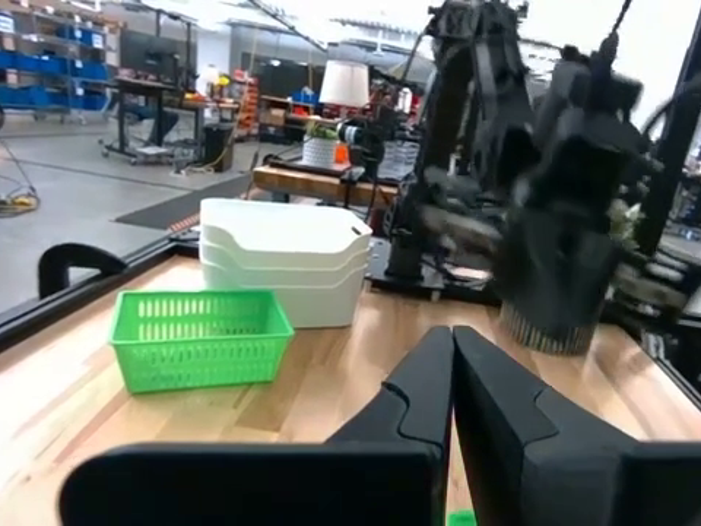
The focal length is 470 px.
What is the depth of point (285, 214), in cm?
63.3
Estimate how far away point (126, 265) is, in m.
0.630
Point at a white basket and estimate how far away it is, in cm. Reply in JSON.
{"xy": [281, 235], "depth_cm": 61.2}
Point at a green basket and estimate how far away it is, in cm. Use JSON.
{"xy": [183, 348], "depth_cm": 42.4}
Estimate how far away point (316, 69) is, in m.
4.604
